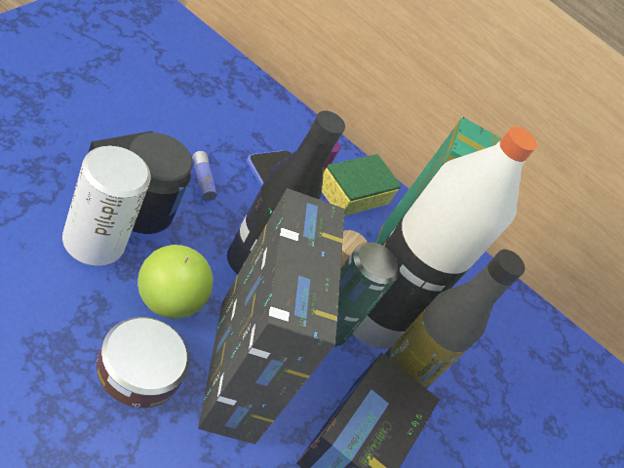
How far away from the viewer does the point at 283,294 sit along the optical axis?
0.67 meters

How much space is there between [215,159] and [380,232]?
231 mm

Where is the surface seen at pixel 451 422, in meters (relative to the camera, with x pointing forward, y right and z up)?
(0.907, 0.158, -0.213)

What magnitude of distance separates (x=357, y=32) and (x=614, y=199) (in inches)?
18.71

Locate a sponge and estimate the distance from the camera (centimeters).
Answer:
[359, 184], 103.3 centimeters

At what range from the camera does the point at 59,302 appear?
80.4cm

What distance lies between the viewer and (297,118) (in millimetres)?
1131

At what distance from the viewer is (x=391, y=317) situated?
885 mm

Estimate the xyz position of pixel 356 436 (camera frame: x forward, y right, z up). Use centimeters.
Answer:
(76.7, 4.2, -19.3)

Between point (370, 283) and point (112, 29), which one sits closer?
point (370, 283)

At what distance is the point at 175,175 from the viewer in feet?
2.75

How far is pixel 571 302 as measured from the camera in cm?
132.7

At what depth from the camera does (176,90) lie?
1.07 meters

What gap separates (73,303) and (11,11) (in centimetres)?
44.7

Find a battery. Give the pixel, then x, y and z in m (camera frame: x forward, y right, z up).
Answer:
(204, 175), at (0.966, -0.129, 0.070)

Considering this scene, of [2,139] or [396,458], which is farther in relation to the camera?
[2,139]

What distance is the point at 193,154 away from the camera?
0.99m

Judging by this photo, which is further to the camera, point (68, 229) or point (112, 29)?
point (112, 29)

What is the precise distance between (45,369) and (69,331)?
0.05m
